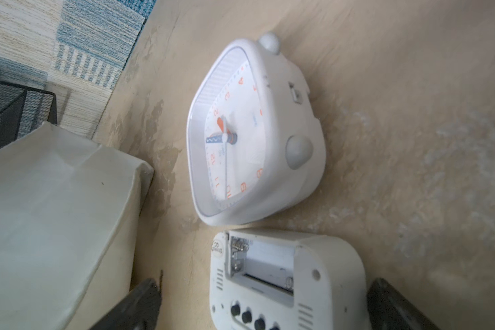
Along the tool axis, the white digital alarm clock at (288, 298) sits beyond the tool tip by 0.008 m.
